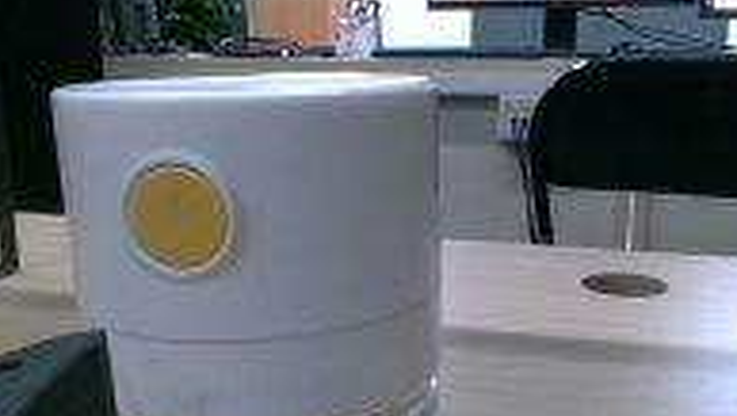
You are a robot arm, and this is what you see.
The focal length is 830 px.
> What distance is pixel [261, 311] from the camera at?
About 12.3 centimetres.
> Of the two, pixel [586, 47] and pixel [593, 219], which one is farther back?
Pixel [586, 47], it's more distant.
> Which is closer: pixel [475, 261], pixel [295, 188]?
Going with pixel [295, 188].
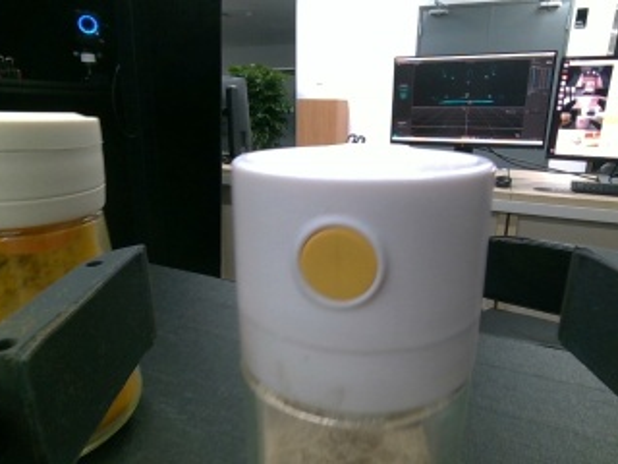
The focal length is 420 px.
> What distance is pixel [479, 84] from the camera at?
About 162.6 centimetres.
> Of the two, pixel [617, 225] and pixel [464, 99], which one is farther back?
Pixel [464, 99], it's more distant.
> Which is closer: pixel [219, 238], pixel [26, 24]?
Going with pixel [26, 24].
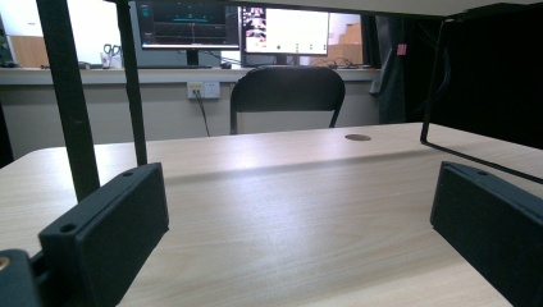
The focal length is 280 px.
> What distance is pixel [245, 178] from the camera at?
About 35.9 centimetres.
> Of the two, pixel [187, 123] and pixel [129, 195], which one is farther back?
Pixel [187, 123], it's more distant.
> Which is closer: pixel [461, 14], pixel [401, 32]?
Going with pixel [461, 14].
